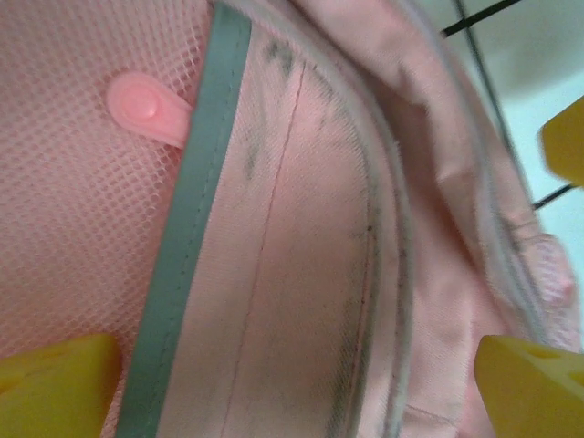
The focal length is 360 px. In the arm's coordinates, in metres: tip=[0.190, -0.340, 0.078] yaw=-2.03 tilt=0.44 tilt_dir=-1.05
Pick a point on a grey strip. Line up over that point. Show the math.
Grey strip: at (212, 120)
Where the gripper would land: (284, 333)
Gap right in the picture ≈ -0.019 m
Gap up in the picture ≈ 0.061 m
Picture right, in the arm's axes = (cos(yaw), sin(yaw)) = (cos(-2.03), sin(-2.03)) = (-0.443, -0.896)
Picture up, in the arm's axes = (-sin(yaw), cos(yaw)) = (0.896, -0.443)
Move = gap right × picture right + gap up × picture up = -0.019 × (-0.443, -0.896) + 0.061 × (0.896, -0.443) = (0.063, -0.010) m
Goal = tip + move = (0.190, -0.340) + (0.063, -0.010) = (0.253, -0.350) m
Length of the move = √(0.063² + (-0.010)²) = 0.064 m
Lined up before moving (within 0.02 m)? 0.064 ≥ 0.02, so no
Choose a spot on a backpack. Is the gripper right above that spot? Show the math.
Backpack: at (268, 192)
Where the gripper would land: (284, 333)
Gap right in the picture ≈ -0.004 m
Gap up in the picture ≈ 0.042 m
Picture right, in the arm's axes = (cos(yaw), sin(yaw)) = (cos(-2.03), sin(-2.03)) = (-0.443, -0.896)
Picture up, in the arm's axes = (-sin(yaw), cos(yaw)) = (0.896, -0.443)
Move = gap right × picture right + gap up × picture up = -0.004 × (-0.443, -0.896) + 0.042 × (0.896, -0.443) = (0.039, -0.015) m
Goal = tip + move = (0.190, -0.340) + (0.039, -0.015) = (0.229, -0.355) m
Length of the move = √(0.039² + (-0.015)²) = 0.042 m
Lined up (within 0.02 m)? 0.042 ≥ 0.02, so no
